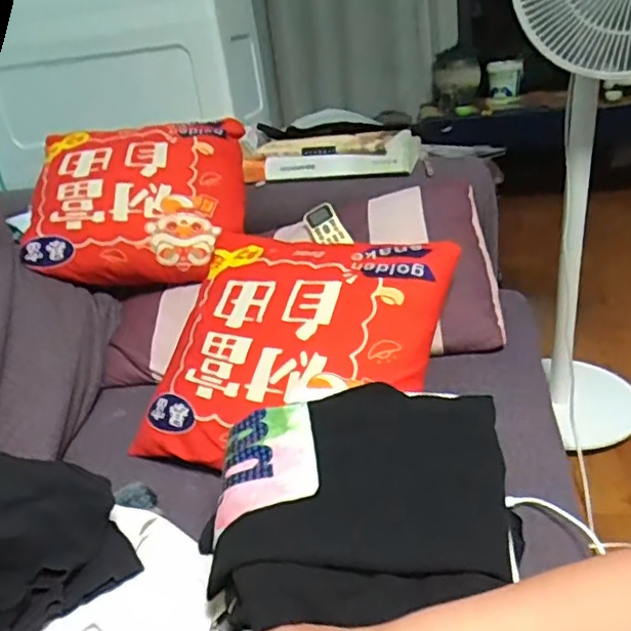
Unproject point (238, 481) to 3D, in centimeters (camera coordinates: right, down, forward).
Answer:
(-7.0, 15.1, 56.9)

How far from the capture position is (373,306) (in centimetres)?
74.8

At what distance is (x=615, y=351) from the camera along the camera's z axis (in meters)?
1.594

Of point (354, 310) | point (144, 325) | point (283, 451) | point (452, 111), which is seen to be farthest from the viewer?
point (452, 111)

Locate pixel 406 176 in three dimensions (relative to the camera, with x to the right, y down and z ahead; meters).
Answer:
(0.151, -0.231, 1.044)

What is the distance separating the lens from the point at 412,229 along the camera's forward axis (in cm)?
92.2

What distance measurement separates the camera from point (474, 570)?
1.533 ft

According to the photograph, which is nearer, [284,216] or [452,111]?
[284,216]

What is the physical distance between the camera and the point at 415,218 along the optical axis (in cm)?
93.7

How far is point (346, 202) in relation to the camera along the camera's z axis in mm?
1026

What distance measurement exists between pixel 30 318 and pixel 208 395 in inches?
12.23

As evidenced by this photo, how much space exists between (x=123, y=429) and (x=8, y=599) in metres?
0.344

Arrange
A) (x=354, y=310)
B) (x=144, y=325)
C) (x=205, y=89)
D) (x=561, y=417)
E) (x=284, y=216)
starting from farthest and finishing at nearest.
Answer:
1. (x=561, y=417)
2. (x=205, y=89)
3. (x=284, y=216)
4. (x=144, y=325)
5. (x=354, y=310)

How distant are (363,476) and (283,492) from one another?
0.239 feet

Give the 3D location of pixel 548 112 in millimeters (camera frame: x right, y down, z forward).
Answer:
(820, -715, 2208)

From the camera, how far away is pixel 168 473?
78.2 cm

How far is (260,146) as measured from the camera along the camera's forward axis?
45.33 inches

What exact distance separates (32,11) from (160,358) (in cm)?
78.7

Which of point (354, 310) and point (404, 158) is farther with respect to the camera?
point (404, 158)

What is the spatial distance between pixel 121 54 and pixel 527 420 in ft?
3.363

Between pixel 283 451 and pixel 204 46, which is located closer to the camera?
pixel 283 451

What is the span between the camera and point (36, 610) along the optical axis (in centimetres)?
55.0

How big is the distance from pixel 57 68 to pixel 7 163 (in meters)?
0.245
